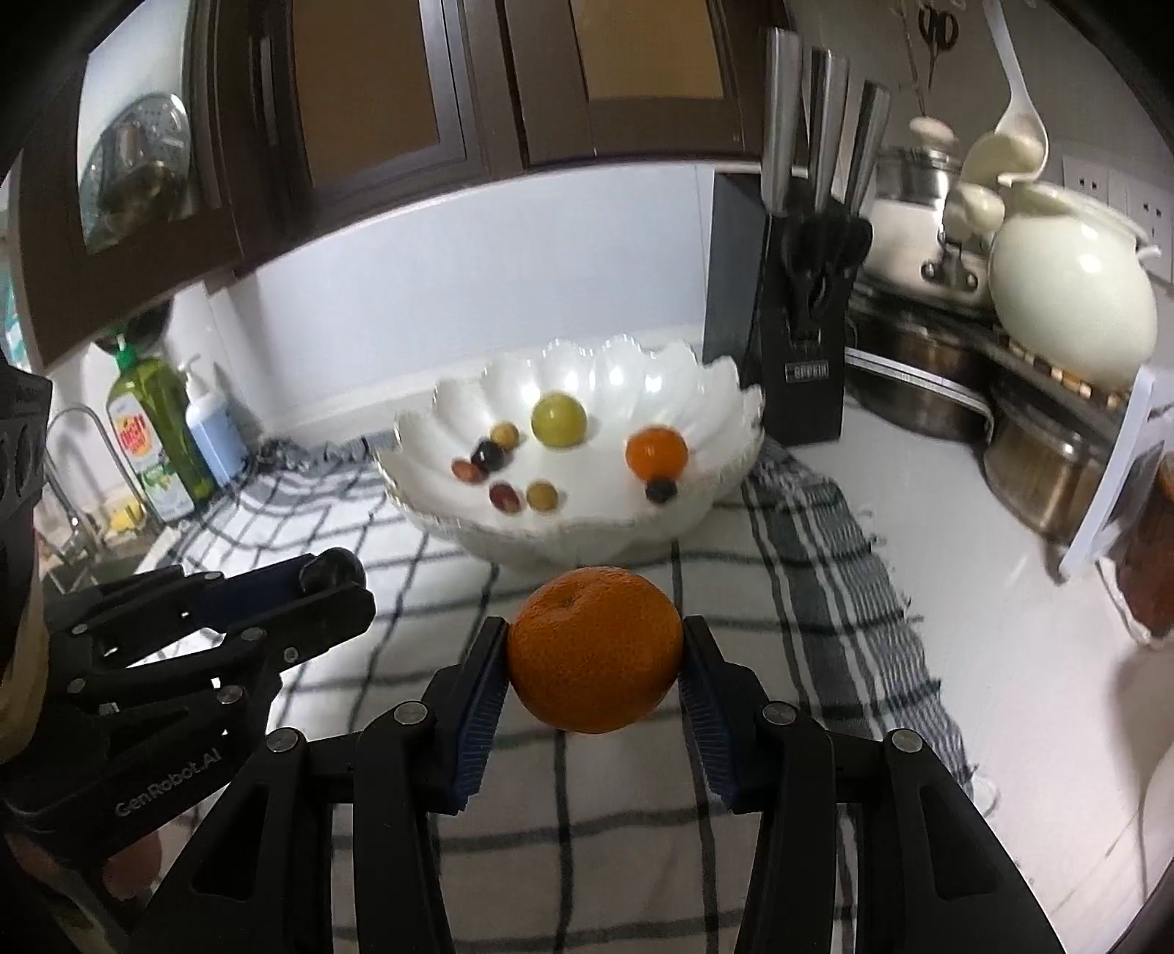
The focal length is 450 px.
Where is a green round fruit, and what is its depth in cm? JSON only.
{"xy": [556, 419], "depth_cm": 36.9}
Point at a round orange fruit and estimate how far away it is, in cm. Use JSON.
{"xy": [658, 455], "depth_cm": 31.6}
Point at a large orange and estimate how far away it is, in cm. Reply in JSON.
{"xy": [593, 647], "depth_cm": 9.8}
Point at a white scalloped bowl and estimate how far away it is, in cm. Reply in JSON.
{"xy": [629, 389], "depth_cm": 41.0}
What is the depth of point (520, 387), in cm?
42.7
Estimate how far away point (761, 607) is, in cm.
24.0
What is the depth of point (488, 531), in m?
0.221
